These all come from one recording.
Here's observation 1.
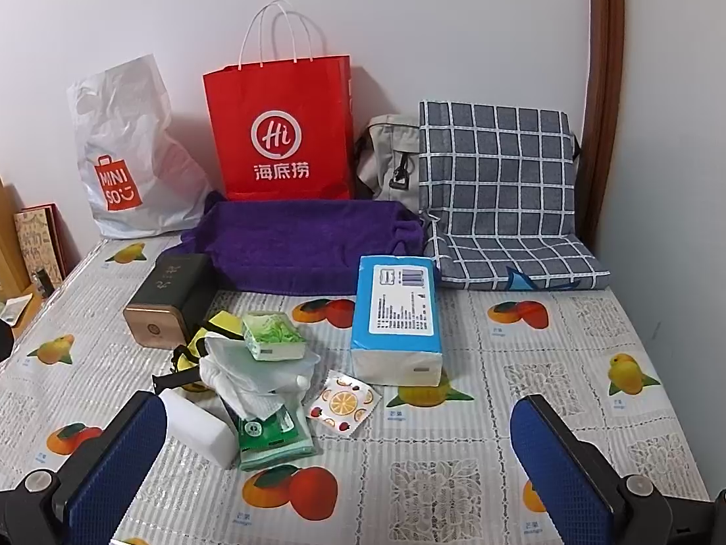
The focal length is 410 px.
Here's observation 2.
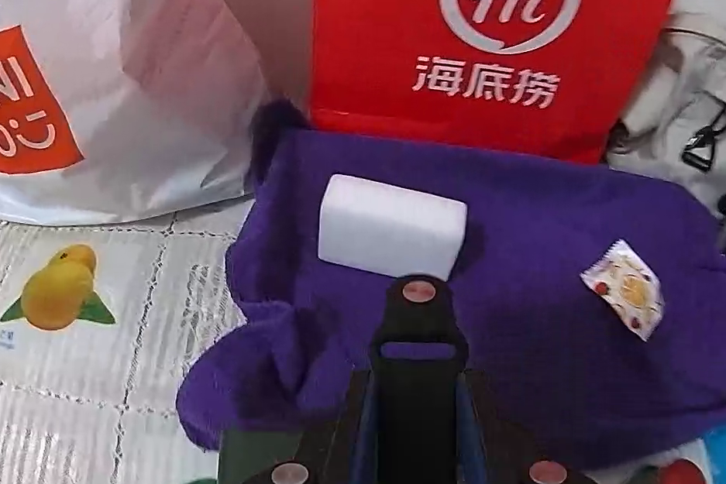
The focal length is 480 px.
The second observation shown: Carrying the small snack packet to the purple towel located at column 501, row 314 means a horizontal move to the left in the frame.
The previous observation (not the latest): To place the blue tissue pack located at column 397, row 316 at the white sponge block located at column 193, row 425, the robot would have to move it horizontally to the left in the image.
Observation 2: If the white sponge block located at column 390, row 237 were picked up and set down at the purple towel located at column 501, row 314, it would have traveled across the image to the right.
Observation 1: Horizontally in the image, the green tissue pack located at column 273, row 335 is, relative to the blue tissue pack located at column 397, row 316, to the left.
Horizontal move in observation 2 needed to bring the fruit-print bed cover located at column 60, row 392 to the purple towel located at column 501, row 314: right.
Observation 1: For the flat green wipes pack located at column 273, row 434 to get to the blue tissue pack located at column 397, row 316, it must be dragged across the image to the right.
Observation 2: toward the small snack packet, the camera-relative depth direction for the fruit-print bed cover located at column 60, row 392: farther
